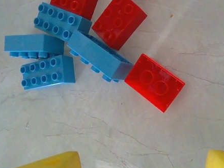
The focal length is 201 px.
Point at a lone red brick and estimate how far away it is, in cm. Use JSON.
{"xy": [155, 82], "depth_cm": 17.7}
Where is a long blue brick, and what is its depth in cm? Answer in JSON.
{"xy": [98, 55], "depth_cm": 18.8}
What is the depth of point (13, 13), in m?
0.280
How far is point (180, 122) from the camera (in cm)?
19.0
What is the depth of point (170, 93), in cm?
17.1
